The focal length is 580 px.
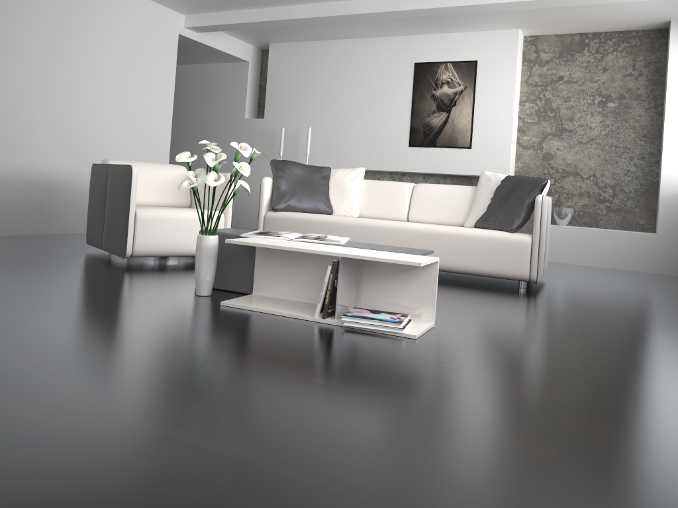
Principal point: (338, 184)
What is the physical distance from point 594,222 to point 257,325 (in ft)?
16.0

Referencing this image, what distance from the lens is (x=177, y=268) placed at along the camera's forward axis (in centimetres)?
385

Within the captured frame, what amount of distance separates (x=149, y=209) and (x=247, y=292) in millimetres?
1166

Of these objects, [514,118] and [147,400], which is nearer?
[147,400]

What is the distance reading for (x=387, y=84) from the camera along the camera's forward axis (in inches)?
278

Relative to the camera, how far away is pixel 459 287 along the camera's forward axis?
3894mm

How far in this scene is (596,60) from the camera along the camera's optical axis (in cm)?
629

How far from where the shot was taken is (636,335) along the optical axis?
278 centimetres

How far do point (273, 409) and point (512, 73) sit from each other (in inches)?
221

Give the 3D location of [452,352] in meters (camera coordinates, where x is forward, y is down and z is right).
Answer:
(2.23, 0.64, 0.43)

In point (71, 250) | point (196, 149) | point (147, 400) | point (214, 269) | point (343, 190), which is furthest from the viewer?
point (196, 149)

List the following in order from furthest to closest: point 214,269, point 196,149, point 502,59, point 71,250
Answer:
point 196,149, point 502,59, point 71,250, point 214,269

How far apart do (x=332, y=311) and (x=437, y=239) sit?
1.77m

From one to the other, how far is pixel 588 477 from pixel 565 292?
291 cm

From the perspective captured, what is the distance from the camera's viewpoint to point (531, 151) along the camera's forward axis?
6.55m

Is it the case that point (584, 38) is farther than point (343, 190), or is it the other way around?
point (584, 38)

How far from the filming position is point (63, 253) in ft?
13.7

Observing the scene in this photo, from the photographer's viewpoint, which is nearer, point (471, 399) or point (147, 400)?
point (147, 400)

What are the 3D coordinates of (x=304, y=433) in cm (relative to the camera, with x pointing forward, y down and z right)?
(139, 60, -8)

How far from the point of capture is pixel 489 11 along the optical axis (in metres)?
5.44

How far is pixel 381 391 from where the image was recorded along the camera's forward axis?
1731 mm

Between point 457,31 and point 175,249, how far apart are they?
4249 mm

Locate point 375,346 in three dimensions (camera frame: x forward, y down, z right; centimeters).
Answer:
(223, 62, 14)
